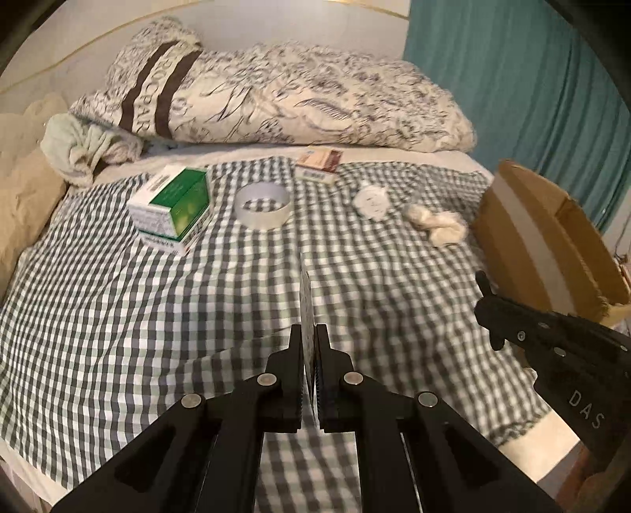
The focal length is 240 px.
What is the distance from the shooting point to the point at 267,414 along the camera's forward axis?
67 millimetres

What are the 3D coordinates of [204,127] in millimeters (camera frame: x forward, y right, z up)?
(401, -207, 289)

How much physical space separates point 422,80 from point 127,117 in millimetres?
868

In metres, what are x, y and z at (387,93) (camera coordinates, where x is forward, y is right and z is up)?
(0.520, 0.227, 0.495)

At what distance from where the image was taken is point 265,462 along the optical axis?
143 mm

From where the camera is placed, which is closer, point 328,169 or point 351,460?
point 351,460

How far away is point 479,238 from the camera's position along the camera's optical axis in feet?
1.09

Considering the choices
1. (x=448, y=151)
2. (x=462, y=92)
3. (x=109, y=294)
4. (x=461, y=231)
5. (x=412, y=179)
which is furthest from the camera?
(x=462, y=92)

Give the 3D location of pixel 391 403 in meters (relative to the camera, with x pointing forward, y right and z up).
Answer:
(0.064, 0.026, -0.041)

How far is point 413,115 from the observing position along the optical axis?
50.5 centimetres

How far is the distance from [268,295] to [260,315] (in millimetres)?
24

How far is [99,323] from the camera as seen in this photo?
0.20 metres

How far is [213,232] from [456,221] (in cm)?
34.4

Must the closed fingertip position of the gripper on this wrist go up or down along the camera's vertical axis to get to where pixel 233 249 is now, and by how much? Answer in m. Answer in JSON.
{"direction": "up", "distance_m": 0.061}

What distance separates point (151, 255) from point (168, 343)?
0.13 metres

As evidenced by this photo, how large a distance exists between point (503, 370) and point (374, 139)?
53.3 centimetres

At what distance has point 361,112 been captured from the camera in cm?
46.3

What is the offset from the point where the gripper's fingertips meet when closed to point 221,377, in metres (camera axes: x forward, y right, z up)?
(0.058, -0.074, -0.058)

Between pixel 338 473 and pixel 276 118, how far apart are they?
544 millimetres

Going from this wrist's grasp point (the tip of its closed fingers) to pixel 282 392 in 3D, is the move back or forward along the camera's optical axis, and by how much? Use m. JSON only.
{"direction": "back", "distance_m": 0.054}

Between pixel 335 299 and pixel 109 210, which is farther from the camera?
pixel 109 210

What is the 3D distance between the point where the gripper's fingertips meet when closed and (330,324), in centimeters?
10.4

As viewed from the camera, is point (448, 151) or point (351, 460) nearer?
point (351, 460)

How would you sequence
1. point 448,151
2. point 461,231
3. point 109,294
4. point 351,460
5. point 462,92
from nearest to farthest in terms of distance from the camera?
point 351,460, point 109,294, point 461,231, point 448,151, point 462,92

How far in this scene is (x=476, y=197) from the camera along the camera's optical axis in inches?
16.77

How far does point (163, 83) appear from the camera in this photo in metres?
0.33

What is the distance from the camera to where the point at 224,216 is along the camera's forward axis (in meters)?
0.33
